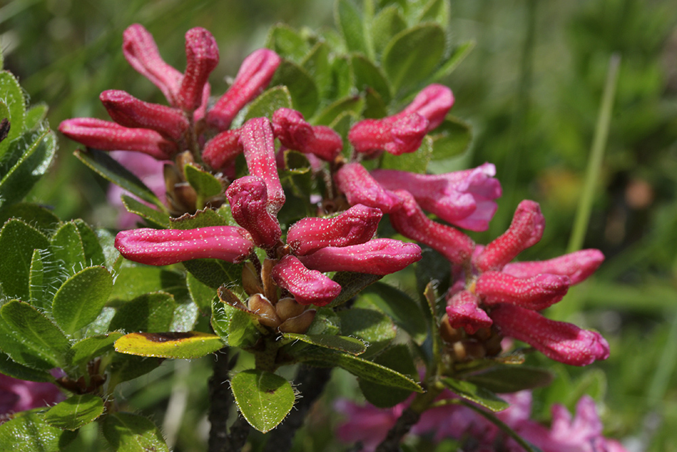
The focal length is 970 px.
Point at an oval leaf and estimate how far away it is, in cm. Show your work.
Location: (169, 345)
Opposite edges: (115, 345), (222, 345)
Size in pixels = 222 − 115 = 107 px
Physical size ≈ 1.1 cm
Distance = focal length × physical size / size in pixels = 970 × 1.1 / 107 = 10.0 cm
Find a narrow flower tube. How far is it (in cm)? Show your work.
Location: (184, 244)
Opposite edges: (115, 245), (253, 244)
Size in pixels = √((253 − 115)² + (245 − 244)²) = 138 px
Physical size ≈ 1.4 cm
Distance = focal length × physical size / size in pixels = 970 × 1.4 / 138 = 9.8 cm
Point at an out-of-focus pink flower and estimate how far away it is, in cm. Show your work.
Location: (449, 193)
Opposite edges: (371, 174), (495, 202)
Size in pixels = √((495 − 371)² + (202 − 174)²) = 127 px
Physical size ≈ 1.6 cm
Distance = focal length × physical size / size in pixels = 970 × 1.6 / 127 = 12.2 cm
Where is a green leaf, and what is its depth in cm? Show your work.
Location: (360, 368)
Opposite edges: (296, 356), (422, 389)
Size in pixels = √((422 − 296)² + (389 − 356)²) = 130 px
Physical size ≈ 1.3 cm
Distance = focal length × physical size / size in pixels = 970 × 1.3 / 130 = 9.7 cm
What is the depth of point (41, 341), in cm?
10.0
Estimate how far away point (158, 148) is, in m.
0.117
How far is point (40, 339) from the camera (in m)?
0.100
